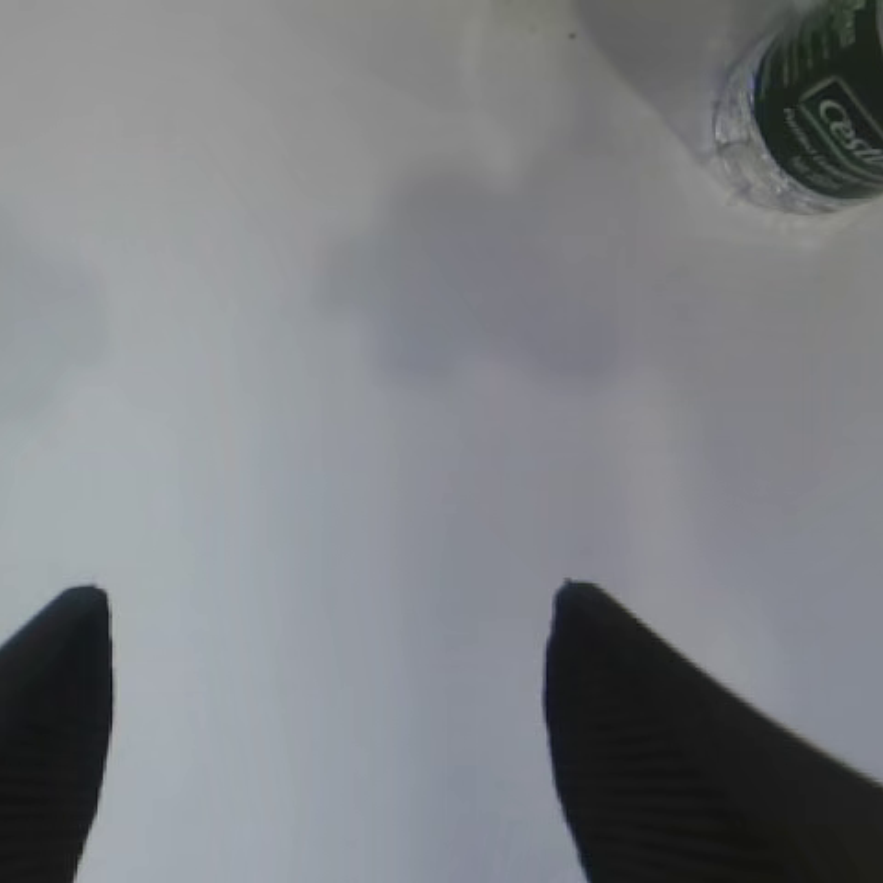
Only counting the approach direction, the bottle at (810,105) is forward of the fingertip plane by 6.3 inches.
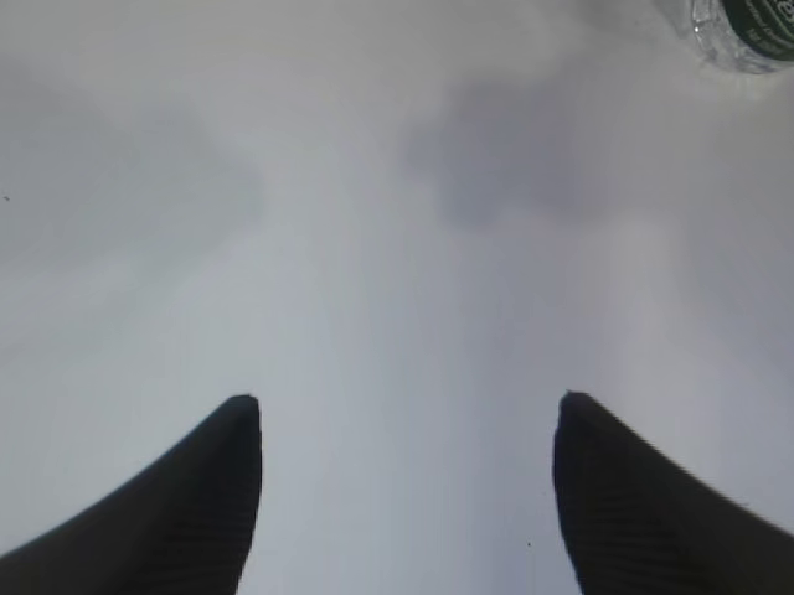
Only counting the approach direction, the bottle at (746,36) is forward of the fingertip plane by 6.8 inches.
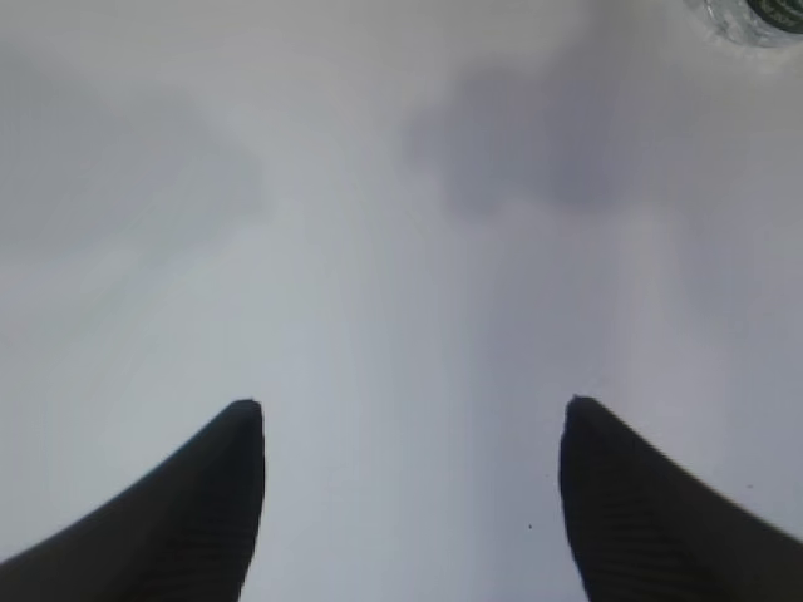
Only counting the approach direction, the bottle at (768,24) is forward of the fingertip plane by 6.8 inches.
